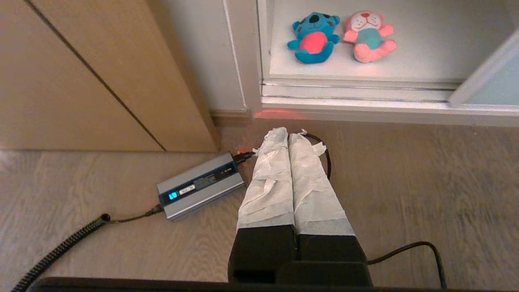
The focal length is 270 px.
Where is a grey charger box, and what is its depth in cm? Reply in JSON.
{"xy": [211, 179], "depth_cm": 72.4}
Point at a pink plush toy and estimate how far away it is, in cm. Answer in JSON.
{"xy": [366, 31], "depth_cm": 78.4}
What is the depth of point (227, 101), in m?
0.764
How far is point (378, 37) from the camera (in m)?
0.772
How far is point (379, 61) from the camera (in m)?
0.824
